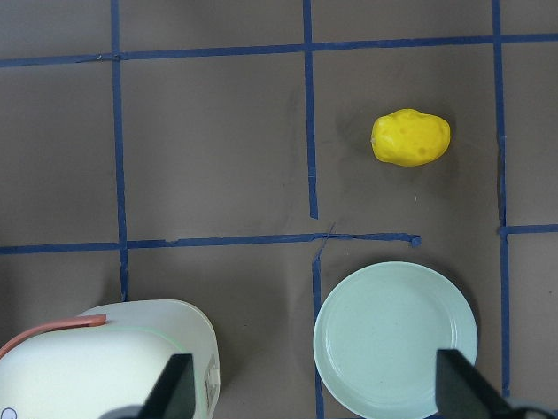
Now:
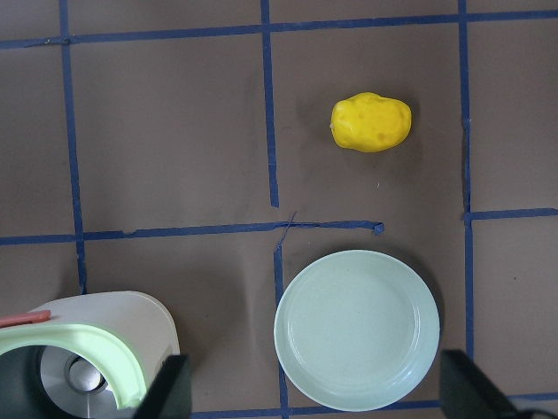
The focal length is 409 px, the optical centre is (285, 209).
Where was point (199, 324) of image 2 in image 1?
[237, 333]
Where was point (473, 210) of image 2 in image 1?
[508, 224]
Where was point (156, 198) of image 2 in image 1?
[198, 209]
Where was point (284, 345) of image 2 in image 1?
[322, 355]
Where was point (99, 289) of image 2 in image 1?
[141, 296]
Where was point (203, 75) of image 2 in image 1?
[247, 91]
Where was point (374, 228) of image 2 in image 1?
[411, 240]
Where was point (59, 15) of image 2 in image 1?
[111, 33]
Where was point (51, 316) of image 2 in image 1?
[107, 321]
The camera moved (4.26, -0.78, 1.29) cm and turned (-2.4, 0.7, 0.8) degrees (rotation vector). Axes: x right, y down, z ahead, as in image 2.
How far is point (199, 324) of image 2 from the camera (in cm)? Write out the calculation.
In image 1: (237, 333)
Lens distortion: small
With the camera's turn undone = (237, 333) rotated by (2.4, -0.7, -0.8) degrees = (234, 315)
Shift in x = 234 − 199 = 35 px
Pixels from centre = 234 − 285 = -51 px
Depth = (focal length × move right − pixels from centre × move ahead) ÷ shift = (409 × 4.26 − (-51) × 1.29) ÷ 35 = (1742.34 − (-65.79)) ÷ 35 = 1808.13 ÷ 35 = 51.7 cm
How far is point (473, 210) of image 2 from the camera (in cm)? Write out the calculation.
In image 1: (508, 224)
Lens distortion: small
With the camera's turn undone = (508, 224) rotated by (2.4, -0.7, -0.8) degrees = (502, 204)
Shift in x = 502 − 473 = 29 px
Pixels from centre = 502 − 285 = 217 px
Depth = (focal length × move right − pixels from centre × move ahead) ÷ shift = (409 × 4.26 − 217 × 1.29) ÷ 29 = (1742.34 − 279.93) ÷ 29 = 1462.41 ÷ 29 = 50.4 cm
